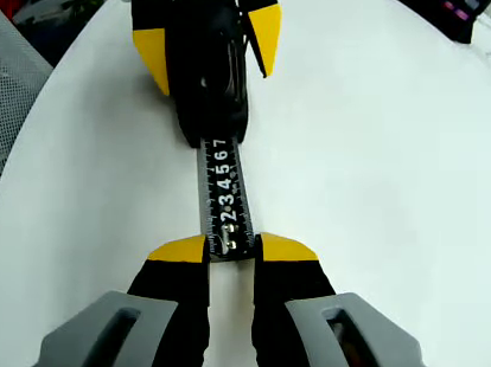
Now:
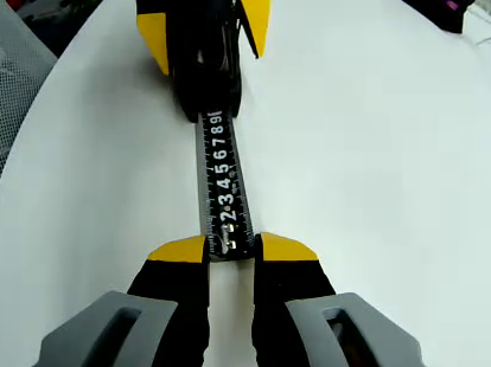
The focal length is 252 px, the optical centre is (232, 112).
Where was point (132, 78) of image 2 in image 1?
[131, 89]
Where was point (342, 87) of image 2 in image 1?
[352, 103]
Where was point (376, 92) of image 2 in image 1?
[387, 109]
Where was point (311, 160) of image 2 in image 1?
[321, 184]
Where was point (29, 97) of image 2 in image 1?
[25, 106]
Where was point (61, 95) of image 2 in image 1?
[57, 106]
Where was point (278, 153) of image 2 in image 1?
[286, 177]
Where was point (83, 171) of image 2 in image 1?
[80, 191]
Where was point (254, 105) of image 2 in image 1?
[260, 125]
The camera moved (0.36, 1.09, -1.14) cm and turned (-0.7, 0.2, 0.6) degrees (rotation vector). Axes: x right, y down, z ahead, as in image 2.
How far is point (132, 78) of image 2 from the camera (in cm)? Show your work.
Match in image 1: (131, 89)
Lens distortion: too large to triangulate
Depth: about 22.7 cm
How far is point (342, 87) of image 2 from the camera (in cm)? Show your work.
Match in image 1: (352, 103)
Lens distortion: too large to triangulate
Depth: about 19.9 cm
